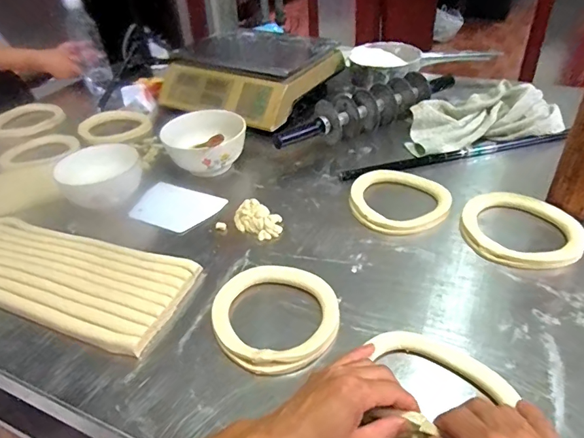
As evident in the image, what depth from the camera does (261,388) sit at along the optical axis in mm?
460

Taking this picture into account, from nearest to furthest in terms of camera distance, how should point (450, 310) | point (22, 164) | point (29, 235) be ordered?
point (450, 310) → point (29, 235) → point (22, 164)

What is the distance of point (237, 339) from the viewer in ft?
1.638

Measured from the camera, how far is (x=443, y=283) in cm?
56.2

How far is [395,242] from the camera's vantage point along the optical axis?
24.91 inches

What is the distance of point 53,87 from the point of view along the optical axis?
1.341 metres

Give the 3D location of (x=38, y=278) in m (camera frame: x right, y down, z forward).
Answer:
(-0.343, 0.081, 0.594)

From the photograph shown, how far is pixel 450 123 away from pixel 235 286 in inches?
21.83

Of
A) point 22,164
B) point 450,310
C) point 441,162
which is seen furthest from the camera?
point 22,164

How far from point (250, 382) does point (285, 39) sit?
2.813 ft

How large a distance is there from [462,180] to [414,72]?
0.303 m

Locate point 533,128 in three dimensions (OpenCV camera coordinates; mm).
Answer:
(448, -168, 815)

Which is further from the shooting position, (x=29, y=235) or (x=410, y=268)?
(x=29, y=235)

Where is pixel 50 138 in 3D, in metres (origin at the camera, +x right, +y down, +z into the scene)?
(-0.541, -0.181, 0.982)

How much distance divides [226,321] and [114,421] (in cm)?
15.3

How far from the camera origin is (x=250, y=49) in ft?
3.645

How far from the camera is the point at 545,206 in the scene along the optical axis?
2.066 ft

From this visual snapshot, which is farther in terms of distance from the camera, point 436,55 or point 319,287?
point 436,55

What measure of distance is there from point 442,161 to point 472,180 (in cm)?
6.4

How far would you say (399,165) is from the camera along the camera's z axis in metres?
0.785

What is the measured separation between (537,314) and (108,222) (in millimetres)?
630

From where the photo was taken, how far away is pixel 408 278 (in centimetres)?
57.6

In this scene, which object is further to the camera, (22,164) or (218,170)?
(22,164)
